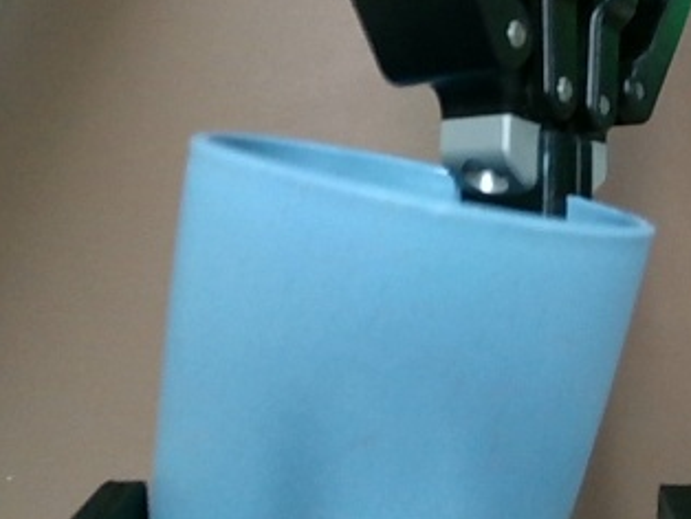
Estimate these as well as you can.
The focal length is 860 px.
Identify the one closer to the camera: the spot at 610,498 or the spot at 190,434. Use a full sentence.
Comparing the spot at 610,498 and the spot at 190,434, the smaller distance from the camera belongs to the spot at 190,434.
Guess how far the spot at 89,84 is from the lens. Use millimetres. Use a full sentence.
The camera sees the spot at 89,84 at a depth of 591 millimeters.
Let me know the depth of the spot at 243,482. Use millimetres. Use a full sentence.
The distance from the camera to the spot at 243,482 is 146 millimeters.
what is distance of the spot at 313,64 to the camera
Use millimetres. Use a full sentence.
The depth of the spot at 313,64 is 592 millimeters.
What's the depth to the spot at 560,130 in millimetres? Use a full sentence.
Measured from the camera, the spot at 560,130 is 169 millimeters away.
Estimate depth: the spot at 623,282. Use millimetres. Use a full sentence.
The picture puts the spot at 623,282 at a depth of 149 millimeters.
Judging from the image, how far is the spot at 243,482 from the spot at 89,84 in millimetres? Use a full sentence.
distance from the spot at 243,482 to the spot at 89,84 is roughly 496 millimeters
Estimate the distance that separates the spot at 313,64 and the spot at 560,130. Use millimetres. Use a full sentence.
The direct distance between the spot at 313,64 and the spot at 560,130 works out to 442 millimeters.
